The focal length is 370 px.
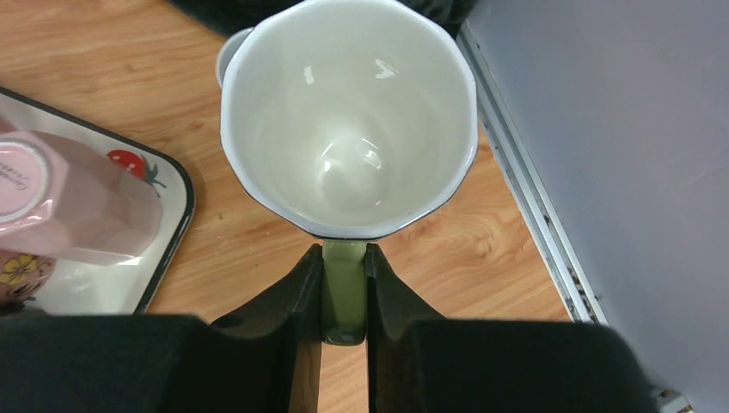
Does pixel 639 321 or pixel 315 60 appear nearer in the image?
pixel 315 60

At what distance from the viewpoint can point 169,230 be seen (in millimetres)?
307

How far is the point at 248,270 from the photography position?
0.320 metres

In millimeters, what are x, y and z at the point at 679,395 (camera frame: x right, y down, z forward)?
(309, 185, 356)

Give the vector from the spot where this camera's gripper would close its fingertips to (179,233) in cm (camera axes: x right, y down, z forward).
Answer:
(-14.3, 0.5, 15.2)

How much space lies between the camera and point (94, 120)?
0.326 meters

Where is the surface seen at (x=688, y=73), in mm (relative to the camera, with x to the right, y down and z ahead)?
(222, -89, 249)

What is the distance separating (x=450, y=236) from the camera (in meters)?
0.352

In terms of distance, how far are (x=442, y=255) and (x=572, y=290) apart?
0.160 meters

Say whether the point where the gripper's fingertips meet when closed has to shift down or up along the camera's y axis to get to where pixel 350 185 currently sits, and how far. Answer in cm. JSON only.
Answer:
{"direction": "up", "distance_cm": 2.7}

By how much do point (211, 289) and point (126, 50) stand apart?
0.237m

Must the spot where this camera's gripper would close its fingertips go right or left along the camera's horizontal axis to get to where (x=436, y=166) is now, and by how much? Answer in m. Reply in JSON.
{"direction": "right", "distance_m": 0.031}

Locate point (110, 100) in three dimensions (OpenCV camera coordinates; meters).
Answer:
(-0.227, -0.094, 0.332)

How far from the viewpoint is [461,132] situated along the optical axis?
0.117 meters

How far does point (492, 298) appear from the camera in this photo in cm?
34.6

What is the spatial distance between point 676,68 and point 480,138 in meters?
0.163

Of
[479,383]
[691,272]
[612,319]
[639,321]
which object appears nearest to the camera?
[479,383]

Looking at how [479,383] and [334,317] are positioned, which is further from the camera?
[334,317]

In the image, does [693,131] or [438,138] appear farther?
[693,131]

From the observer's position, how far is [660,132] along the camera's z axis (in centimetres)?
28.1

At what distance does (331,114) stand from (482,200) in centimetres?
25.9

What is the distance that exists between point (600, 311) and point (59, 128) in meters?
0.565

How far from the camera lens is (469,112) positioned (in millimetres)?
114

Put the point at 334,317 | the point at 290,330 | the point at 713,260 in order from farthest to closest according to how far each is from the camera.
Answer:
the point at 713,260, the point at 334,317, the point at 290,330

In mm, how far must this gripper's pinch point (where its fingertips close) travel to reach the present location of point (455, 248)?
224

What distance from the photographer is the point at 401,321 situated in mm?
74

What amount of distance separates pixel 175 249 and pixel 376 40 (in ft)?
0.834
